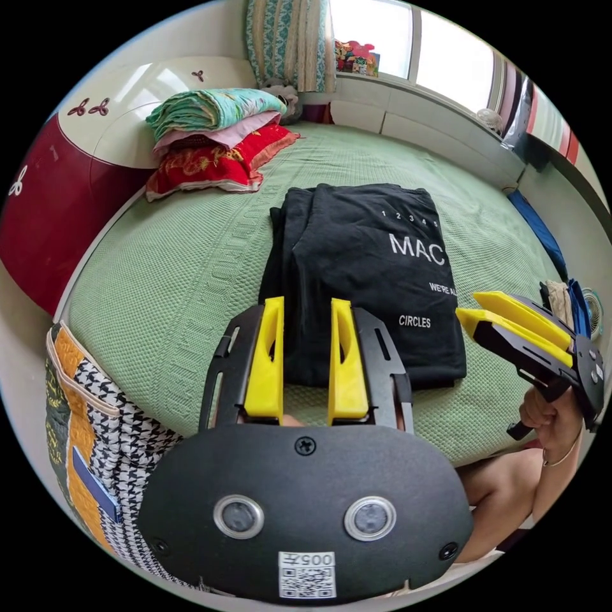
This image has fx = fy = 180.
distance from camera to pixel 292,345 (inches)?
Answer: 8.2 inches
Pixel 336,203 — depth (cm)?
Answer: 29.0 centimetres
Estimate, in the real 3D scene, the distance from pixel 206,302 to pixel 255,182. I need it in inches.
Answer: 15.3 inches
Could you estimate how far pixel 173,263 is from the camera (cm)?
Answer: 28.3 centimetres
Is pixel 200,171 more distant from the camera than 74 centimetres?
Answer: no
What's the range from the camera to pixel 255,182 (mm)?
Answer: 419 millimetres
